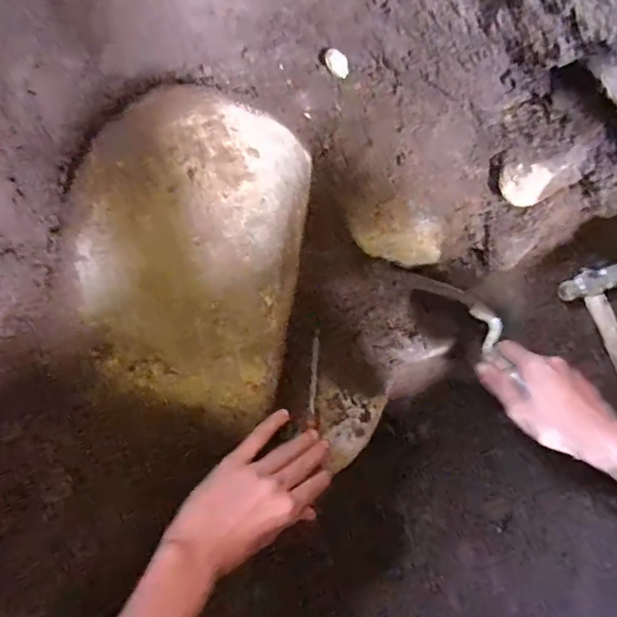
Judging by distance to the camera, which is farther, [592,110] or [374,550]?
[374,550]

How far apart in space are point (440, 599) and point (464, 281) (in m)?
0.360

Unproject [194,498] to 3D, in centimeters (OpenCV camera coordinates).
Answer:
(-9.3, 15.6, 43.5)

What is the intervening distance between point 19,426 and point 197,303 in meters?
0.230

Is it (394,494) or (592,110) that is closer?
(592,110)

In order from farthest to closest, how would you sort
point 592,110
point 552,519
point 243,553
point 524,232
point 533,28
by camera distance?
1. point 552,519
2. point 524,232
3. point 592,110
4. point 533,28
5. point 243,553

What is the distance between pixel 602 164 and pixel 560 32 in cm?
14.3

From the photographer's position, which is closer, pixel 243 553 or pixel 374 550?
pixel 243 553

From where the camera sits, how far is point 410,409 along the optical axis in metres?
0.684

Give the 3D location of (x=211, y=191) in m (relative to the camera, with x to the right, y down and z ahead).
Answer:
(-0.081, -0.098, 0.447)

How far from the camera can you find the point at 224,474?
44.1cm

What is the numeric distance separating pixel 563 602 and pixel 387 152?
1.719 ft

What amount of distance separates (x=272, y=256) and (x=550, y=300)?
335mm

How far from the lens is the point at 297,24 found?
0.582m

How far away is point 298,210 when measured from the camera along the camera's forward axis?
0.514 m

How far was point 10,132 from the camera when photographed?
18.93 inches

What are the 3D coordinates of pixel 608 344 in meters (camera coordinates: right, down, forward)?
(0.331, 0.040, 0.587)

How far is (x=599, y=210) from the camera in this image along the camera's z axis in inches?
21.53

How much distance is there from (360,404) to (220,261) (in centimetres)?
22.8

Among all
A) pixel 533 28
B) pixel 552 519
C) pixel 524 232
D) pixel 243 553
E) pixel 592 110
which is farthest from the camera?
pixel 552 519

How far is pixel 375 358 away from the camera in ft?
2.052

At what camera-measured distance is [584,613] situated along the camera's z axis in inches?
22.64

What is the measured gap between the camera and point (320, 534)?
631mm
